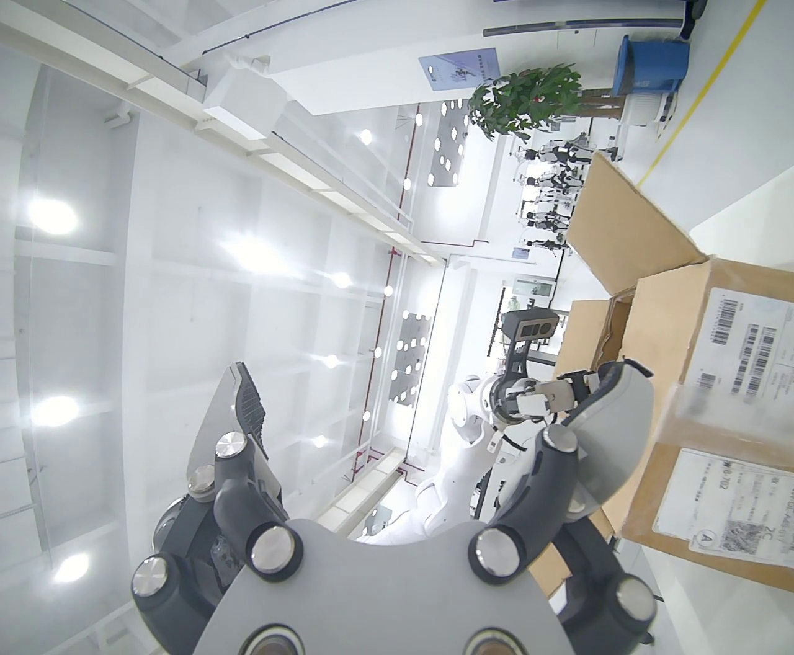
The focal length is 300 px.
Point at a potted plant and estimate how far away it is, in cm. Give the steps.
Pixel: (517, 103)
Edge pixels: (536, 68), (549, 122)
Apparent span = sqrt((549 - 536)**2 + (122 - 68)**2) = 56 px
Real span ~ 39.0 cm
Distance from the camera = focal length * real span / apparent span = 300 * 39.0 / 56 = 208.9 cm
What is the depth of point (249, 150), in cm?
346.6
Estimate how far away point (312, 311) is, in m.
4.79
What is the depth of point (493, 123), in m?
2.31
